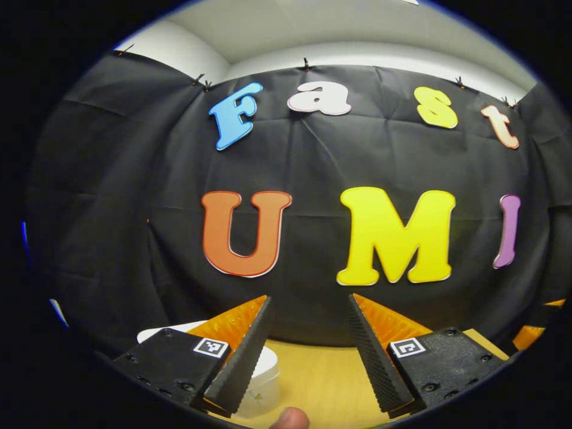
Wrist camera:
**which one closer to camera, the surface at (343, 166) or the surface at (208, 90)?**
The surface at (343, 166).

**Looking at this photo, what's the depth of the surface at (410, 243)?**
413 mm.

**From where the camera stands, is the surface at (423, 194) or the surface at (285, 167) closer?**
The surface at (423, 194).

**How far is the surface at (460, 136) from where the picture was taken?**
415 mm.

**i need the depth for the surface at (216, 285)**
537 mm.

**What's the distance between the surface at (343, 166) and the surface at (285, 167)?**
170 mm.

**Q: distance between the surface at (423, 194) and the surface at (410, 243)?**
166 mm.

